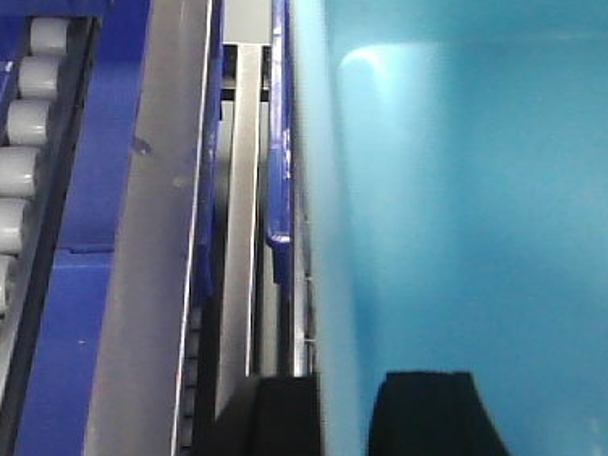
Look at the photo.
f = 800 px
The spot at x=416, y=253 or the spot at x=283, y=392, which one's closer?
The spot at x=283, y=392
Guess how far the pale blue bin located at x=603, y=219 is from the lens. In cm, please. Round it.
20 cm
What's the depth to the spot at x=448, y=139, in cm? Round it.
21 cm
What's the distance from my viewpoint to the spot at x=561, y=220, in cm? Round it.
20 cm
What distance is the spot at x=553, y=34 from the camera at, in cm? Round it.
22 cm
